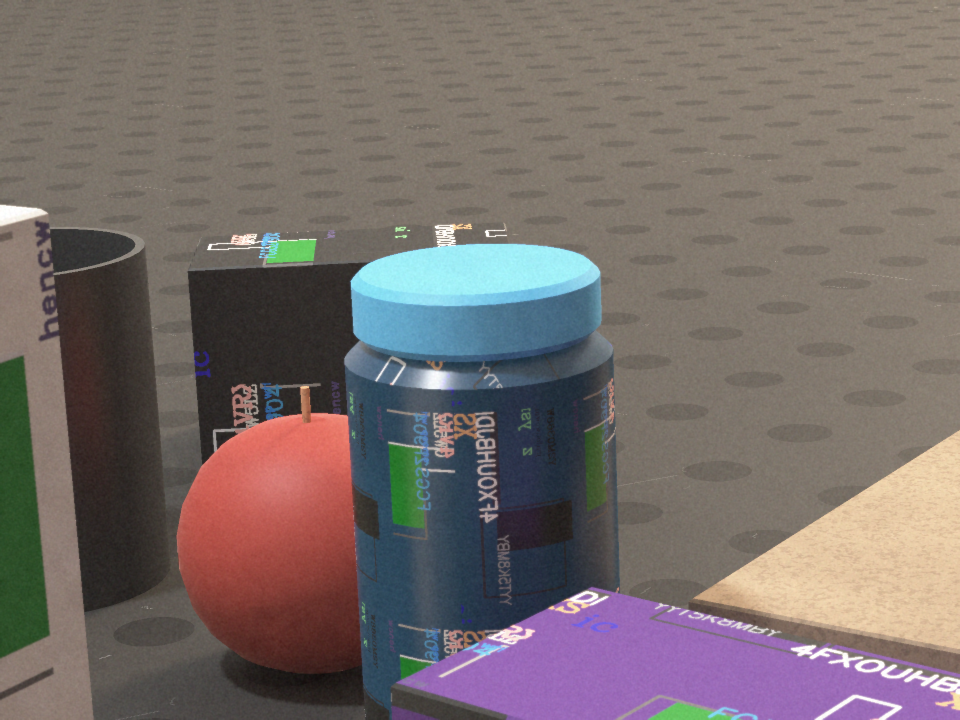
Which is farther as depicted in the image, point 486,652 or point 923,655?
point 923,655

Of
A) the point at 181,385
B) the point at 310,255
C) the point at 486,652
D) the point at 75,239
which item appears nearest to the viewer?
the point at 486,652

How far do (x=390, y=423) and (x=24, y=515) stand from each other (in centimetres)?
13.6

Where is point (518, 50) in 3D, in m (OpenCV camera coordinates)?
(0.033, -0.267, 2.024)

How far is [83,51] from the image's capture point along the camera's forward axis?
2.149 m

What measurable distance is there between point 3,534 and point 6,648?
2.0 cm

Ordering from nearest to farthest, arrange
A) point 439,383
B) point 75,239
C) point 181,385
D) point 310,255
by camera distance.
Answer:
point 439,383 < point 75,239 < point 310,255 < point 181,385

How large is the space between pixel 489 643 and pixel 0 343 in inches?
5.33

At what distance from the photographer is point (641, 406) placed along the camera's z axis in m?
0.928

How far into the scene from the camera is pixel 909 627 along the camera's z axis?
0.543m

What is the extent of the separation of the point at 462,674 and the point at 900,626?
131 mm

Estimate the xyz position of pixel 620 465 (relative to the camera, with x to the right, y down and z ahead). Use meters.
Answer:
(0.051, 0.038, 0.854)

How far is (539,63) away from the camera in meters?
1.936

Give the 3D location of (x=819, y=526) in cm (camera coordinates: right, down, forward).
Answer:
(8.9, 4.4, 61.5)

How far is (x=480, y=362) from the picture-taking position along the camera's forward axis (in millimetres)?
510

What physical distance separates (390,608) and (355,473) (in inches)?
1.24

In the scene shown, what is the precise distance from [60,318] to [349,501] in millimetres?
123

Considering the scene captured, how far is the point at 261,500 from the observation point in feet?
2.098

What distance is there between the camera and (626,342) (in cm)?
102.8

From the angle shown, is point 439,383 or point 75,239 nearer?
point 439,383

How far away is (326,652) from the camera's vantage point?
64.8 centimetres

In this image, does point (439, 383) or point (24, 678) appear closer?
point (24, 678)

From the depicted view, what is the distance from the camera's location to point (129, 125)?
1700 millimetres
